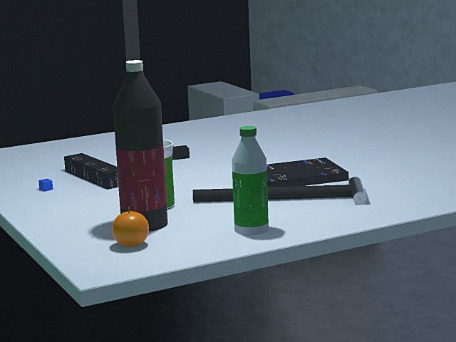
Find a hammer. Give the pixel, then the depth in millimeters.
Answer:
(293, 192), 2139 millimeters

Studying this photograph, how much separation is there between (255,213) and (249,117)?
98.9 centimetres

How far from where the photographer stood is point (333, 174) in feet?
7.40

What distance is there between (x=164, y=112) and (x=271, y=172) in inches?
131.71

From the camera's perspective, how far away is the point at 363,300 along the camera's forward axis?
3.37 m

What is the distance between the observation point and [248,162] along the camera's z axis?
6.277ft

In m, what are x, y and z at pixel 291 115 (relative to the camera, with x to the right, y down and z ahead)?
(0.170, -0.151, 2.906)

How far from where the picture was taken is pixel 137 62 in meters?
1.94

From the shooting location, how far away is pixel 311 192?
7.014 ft

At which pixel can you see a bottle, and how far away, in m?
[140, 148], 1.949 m

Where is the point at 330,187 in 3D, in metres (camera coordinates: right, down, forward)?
(0.203, 0.033, 2.139)

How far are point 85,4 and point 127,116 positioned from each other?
3246 millimetres

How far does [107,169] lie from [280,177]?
14.50 inches

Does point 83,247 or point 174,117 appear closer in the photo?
point 83,247

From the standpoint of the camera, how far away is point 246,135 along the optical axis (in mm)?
1916

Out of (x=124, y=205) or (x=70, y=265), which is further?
(x=124, y=205)

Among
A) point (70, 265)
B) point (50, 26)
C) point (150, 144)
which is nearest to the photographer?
point (70, 265)

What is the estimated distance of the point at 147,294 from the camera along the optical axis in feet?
11.44

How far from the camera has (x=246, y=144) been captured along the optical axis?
75.55 inches
